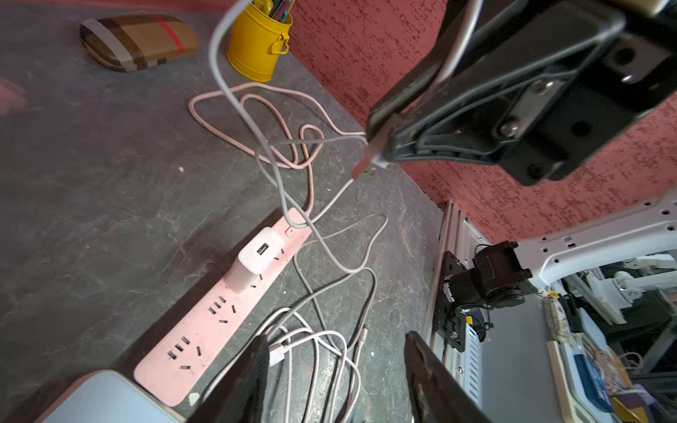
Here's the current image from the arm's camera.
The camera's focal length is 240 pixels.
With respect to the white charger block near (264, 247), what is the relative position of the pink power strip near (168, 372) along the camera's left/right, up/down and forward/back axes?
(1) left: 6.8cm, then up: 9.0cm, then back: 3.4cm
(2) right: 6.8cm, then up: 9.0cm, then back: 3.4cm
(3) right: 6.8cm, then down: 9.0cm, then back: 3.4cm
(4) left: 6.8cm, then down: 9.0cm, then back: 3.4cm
(4) left: 6.8cm, then down: 9.0cm, then back: 3.4cm
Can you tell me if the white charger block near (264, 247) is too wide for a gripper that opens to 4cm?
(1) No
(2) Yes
(1) No
